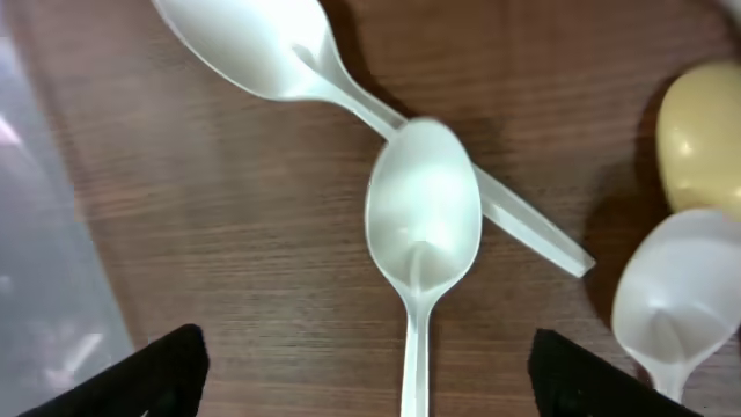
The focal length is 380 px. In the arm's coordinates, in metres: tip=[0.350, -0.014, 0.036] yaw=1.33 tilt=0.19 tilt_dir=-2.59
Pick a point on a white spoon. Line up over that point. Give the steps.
White spoon: at (423, 220)
Going straight down, the gripper lands at: (381, 279)
Gap right in the picture ≈ 0.013 m
Gap up in the picture ≈ 0.023 m
Picture right, in the arm's axes = (cos(yaw), sin(yaw)) = (cos(1.33), sin(1.33)) = (0.238, 0.971)
Picture up, in the arm's axes = (-sin(yaw), cos(yaw)) = (-0.971, 0.238)
Move = gap right · picture right + gap up · picture up = 0.013 · (0.238, 0.971) + 0.023 · (-0.971, 0.238) = (-0.019, 0.018) m
Goal = tip + move = (0.350, -0.014) + (-0.019, 0.018) = (0.331, 0.004) m
Distance to move = √((-0.019)² + 0.018²) = 0.026 m
Lined up already (within 0.02 m)? 0.026 ≥ 0.02, so no
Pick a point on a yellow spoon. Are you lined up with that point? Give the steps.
Yellow spoon: at (699, 116)
Going straight down, the gripper lands at: (381, 279)
Gap right in the picture ≈ 0.089 m
Gap up in the picture ≈ 0.056 m
Picture right, in the arm's axes = (cos(yaw), sin(yaw)) = (cos(1.33), sin(1.33)) = (0.238, 0.971)
Picture up, in the arm's axes = (-sin(yaw), cos(yaw)) = (-0.971, 0.238)
Move = gap right · picture right + gap up · picture up = 0.089 · (0.238, 0.971) + 0.056 · (-0.971, 0.238) = (-0.033, 0.100) m
Goal = tip + move = (0.350, -0.014) + (-0.033, 0.100) = (0.317, 0.086) m
Distance to move = √((-0.033)² + 0.100²) = 0.105 m
Lined up (within 0.02 m)? 0.105 ≥ 0.02, so no
